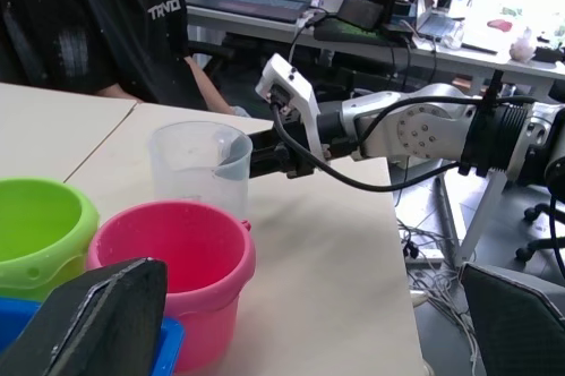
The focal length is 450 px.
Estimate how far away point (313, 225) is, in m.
0.440
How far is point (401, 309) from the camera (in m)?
0.371
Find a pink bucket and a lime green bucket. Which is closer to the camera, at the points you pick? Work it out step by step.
Pink bucket: pixel (206, 247), depth: about 32.1 cm
Lime green bucket: pixel (40, 253), depth: about 25.5 cm
Compare the depths: 25.5 < 32.1
Closer to the camera: lime green bucket
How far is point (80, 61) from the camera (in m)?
0.879
